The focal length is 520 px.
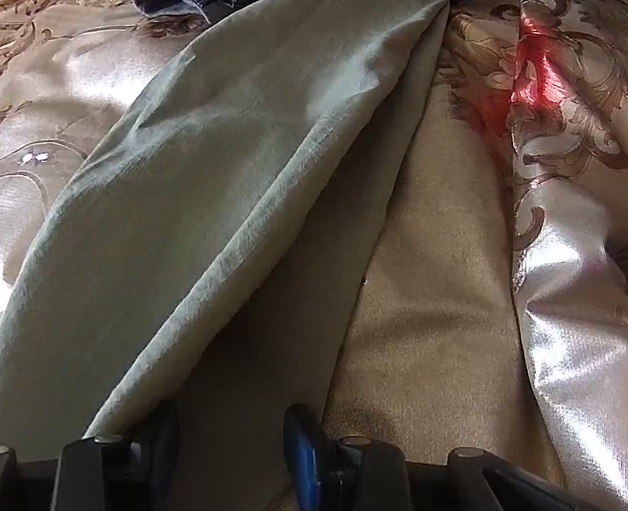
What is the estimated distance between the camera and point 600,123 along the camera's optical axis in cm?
18.9

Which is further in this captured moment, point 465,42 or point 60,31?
point 60,31

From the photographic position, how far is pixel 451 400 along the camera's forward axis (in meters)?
0.150

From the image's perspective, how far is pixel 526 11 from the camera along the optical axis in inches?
9.33

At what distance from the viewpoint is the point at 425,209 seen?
196 mm

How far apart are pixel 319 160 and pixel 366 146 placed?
42 millimetres

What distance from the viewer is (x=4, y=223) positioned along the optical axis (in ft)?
0.847

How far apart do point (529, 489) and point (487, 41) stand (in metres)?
0.255

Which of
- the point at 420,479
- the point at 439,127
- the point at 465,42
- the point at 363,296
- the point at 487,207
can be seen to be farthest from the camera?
the point at 465,42

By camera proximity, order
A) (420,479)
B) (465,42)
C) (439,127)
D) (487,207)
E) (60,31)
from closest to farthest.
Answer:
(420,479), (487,207), (439,127), (465,42), (60,31)

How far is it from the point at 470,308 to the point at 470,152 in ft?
0.255

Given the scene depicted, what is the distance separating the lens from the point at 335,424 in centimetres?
15.0

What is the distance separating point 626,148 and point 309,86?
5.27 inches

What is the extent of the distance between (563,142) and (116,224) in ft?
0.547

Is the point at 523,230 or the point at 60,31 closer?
the point at 523,230

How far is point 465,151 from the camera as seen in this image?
0.214 m

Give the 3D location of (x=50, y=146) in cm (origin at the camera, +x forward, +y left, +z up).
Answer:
(30.1, 16.6, 7.3)

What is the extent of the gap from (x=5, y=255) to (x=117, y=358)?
0.502ft

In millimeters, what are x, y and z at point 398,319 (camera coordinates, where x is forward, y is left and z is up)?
(169, -28, -21)

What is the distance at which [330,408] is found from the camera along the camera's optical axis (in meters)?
0.152

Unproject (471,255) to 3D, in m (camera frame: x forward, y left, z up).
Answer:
(0.180, -0.056, 0.001)

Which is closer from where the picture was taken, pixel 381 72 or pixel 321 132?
pixel 321 132

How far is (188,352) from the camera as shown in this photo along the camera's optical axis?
12.2 cm
